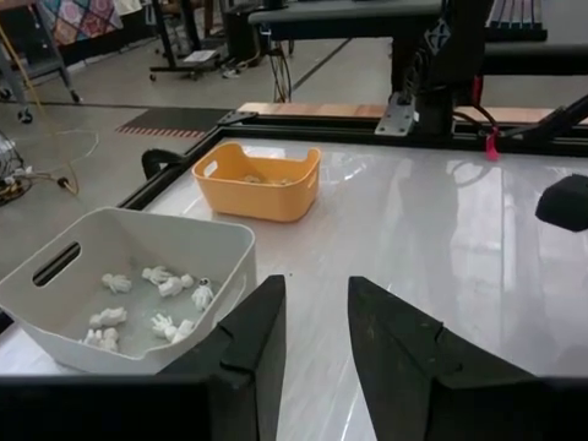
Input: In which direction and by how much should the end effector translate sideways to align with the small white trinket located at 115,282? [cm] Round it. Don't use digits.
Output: Left nineteen centimetres
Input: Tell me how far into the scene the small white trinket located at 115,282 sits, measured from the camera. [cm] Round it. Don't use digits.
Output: Forty-two centimetres
